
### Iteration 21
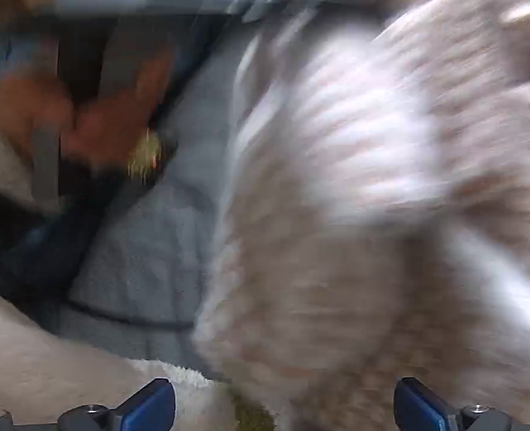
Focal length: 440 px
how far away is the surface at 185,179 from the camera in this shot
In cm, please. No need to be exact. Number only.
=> 60

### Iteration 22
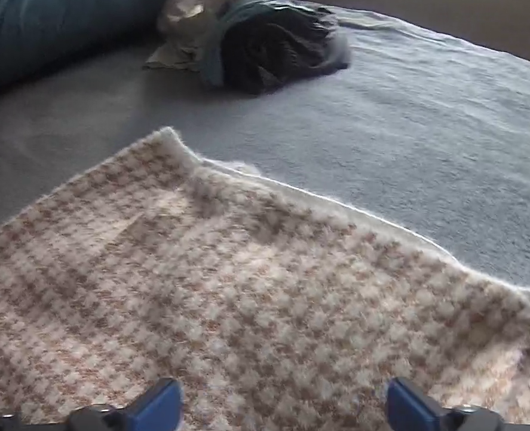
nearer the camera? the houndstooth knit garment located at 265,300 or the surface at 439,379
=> surface at 439,379
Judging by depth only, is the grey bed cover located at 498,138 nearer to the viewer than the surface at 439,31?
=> yes
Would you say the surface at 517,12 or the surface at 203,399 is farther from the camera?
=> surface at 517,12
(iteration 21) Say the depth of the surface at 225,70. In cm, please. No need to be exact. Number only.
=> 69

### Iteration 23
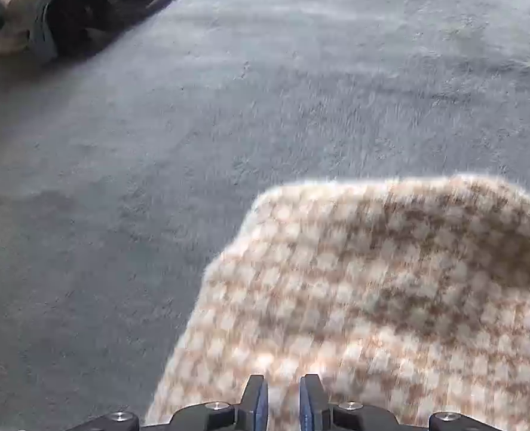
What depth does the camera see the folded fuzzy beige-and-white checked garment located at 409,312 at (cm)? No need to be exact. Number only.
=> 14
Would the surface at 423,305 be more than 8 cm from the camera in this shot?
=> yes
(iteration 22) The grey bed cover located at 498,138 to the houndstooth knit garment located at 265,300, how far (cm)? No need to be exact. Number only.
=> 38
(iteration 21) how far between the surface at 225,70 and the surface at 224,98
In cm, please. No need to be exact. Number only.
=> 8
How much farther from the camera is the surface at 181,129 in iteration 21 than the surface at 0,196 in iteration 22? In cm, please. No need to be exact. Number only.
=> 30
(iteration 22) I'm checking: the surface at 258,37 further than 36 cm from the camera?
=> yes
